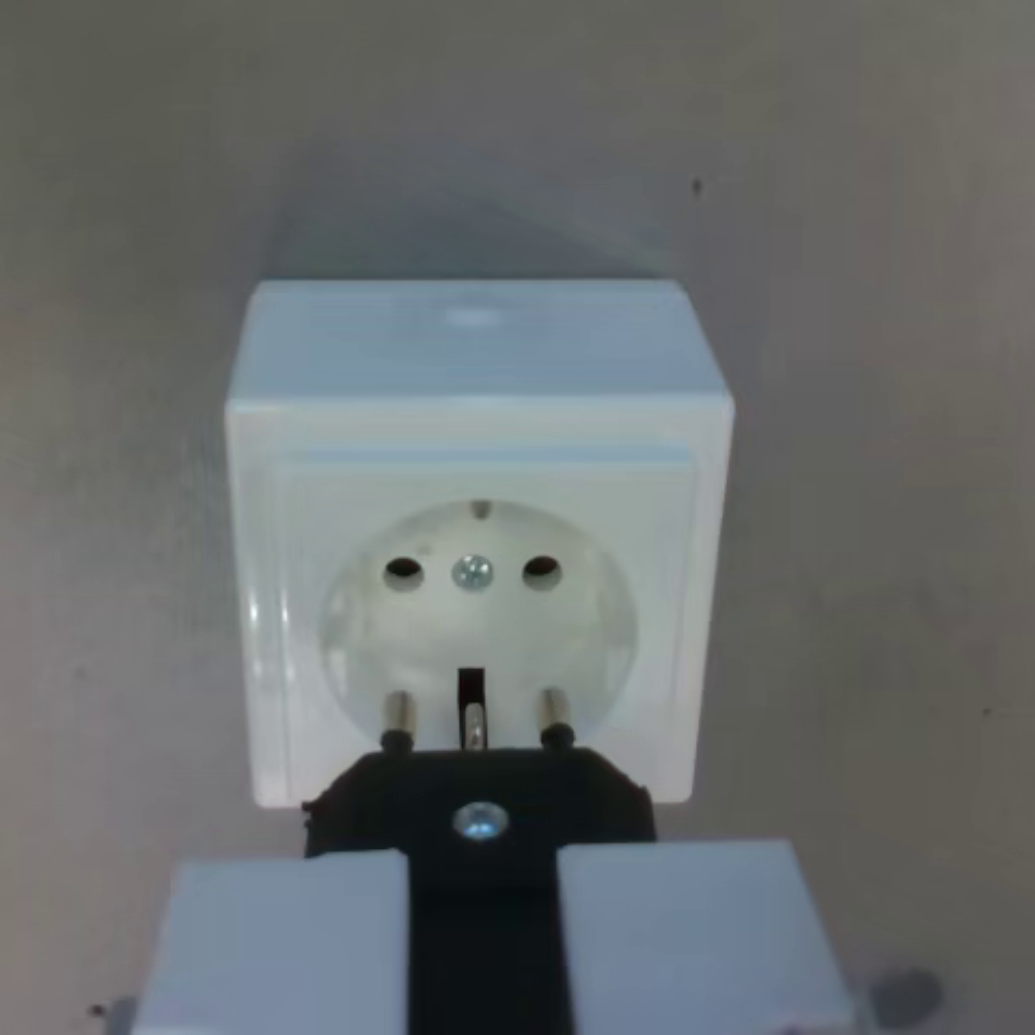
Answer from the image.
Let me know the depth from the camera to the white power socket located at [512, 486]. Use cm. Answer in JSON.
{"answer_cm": 14.9}

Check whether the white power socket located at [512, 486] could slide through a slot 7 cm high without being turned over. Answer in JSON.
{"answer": true}

